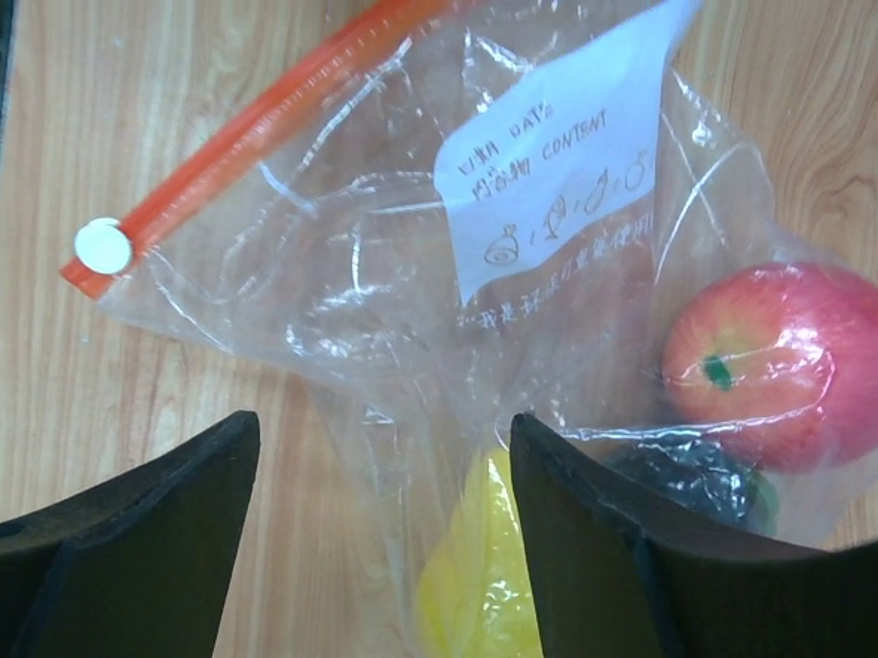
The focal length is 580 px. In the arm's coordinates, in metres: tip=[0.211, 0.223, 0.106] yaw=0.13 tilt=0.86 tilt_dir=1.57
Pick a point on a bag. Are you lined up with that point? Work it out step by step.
Bag: at (482, 216)
Spot straight below the gripper: (358, 396)
Gap right in the picture ≈ 0.028 m
Gap up in the picture ≈ 0.056 m
Picture right, in the arm's axes = (cos(yaw), sin(yaw)) = (cos(0.13), sin(0.13)) = (0.992, 0.130)
Picture up, in the arm's axes = (-sin(yaw), cos(yaw)) = (-0.130, 0.992)
Move = gap right · picture right + gap up · picture up = 0.028 · (0.992, 0.130) + 0.056 · (-0.130, 0.992) = (0.020, 0.059) m
New position = tip + move = (0.211, 0.223) + (0.020, 0.059) = (0.231, 0.282) m
Length of the move = √(0.020² + 0.059²) = 0.062 m
Lined up (within 0.02 m)? 0.062 ≥ 0.02, so no
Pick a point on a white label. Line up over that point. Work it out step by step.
White label: at (557, 156)
Spot straight below the gripper: (358, 396)
Gap right in the picture ≈ 0.049 m
Gap up in the picture ≈ 0.072 m
Picture right, in the arm's axes = (cos(yaw), sin(yaw)) = (cos(0.13), sin(0.13)) = (0.992, 0.130)
Picture up, in the arm's axes = (-sin(yaw), cos(yaw)) = (-0.130, 0.992)
Move = gap right · picture right + gap up · picture up = 0.049 · (0.992, 0.130) + 0.072 · (-0.130, 0.992) = (0.039, 0.078) m
New position = tip + move = (0.211, 0.223) + (0.039, 0.078) = (0.250, 0.301) m
Length of the move = √(0.039² + 0.078²) = 0.087 m
Lined up before moving (within 0.02 m)? 0.087 ≥ 0.02, so no
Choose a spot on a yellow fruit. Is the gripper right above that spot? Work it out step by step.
Yellow fruit: at (479, 634)
Spot straight below the gripper: (358, 396)
Gap right in the picture ≈ 0.034 m
Gap up in the picture ≈ -0.070 m
Picture right, in the arm's axes = (cos(yaw), sin(yaw)) = (cos(0.13), sin(0.13)) = (0.992, 0.130)
Picture up, in the arm's axes = (-sin(yaw), cos(yaw)) = (-0.130, 0.992)
Move = gap right · picture right + gap up · picture up = 0.034 · (0.992, 0.130) + (-0.070) · (-0.130, 0.992) = (0.043, -0.065) m
New position = tip + move = (0.211, 0.223) + (0.043, -0.065) = (0.254, 0.158) m
Length of the move = √(0.043² + (-0.065)²) = 0.078 m
Lined up (within 0.02 m)? 0.078 ≥ 0.02, so no
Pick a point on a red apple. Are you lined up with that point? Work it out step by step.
Red apple: at (776, 352)
Spot straight below the gripper: (358, 396)
Gap right in the picture ≈ 0.134 m
Gap up in the picture ≈ 0.019 m
Picture right, in the arm's axes = (cos(yaw), sin(yaw)) = (cos(0.13), sin(0.13)) = (0.992, 0.130)
Picture up, in the arm's axes = (-sin(yaw), cos(yaw)) = (-0.130, 0.992)
Move = gap right · picture right + gap up · picture up = 0.134 · (0.992, 0.130) + 0.019 · (-0.130, 0.992) = (0.130, 0.036) m
New position = tip + move = (0.211, 0.223) + (0.130, 0.036) = (0.341, 0.259) m
Length of the move = √(0.130² + 0.036²) = 0.135 m
Lined up (within 0.02 m)? 0.135 ≥ 0.02, so no
